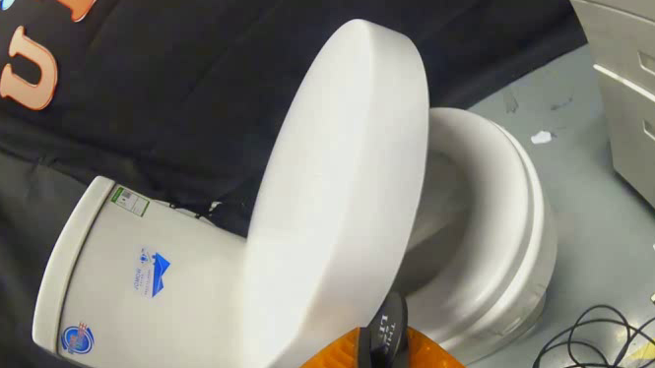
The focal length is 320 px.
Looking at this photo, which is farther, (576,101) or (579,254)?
(576,101)

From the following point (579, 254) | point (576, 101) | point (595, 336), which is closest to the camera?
point (595, 336)

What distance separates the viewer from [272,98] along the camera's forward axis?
3.473 ft

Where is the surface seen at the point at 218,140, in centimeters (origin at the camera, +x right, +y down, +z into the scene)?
(-42.5, -19.3, 116.5)

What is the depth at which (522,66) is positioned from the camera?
3.205 feet

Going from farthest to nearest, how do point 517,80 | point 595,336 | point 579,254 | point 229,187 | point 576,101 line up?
point 229,187 > point 517,80 > point 576,101 > point 579,254 > point 595,336

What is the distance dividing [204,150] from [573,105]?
4.287ft

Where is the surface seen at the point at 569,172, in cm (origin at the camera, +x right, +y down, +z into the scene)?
(57.9, -3.8, 60.4)

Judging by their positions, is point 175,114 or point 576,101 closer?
point 576,101

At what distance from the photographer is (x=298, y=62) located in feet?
3.163

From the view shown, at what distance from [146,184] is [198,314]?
103.9 cm

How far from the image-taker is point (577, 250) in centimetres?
49.5

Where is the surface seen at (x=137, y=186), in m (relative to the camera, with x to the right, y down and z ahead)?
(-0.886, 0.004, 1.271)

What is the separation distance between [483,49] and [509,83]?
0.618 feet

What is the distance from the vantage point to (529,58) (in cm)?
94.7

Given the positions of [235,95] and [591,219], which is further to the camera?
[235,95]

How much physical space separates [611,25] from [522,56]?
0.978 m

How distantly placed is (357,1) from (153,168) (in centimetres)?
107.6

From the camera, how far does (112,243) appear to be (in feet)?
1.474

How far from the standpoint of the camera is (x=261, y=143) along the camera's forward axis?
121.1cm

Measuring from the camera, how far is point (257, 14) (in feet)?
2.643

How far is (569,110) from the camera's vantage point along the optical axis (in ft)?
2.309

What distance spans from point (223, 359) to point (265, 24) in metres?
0.973
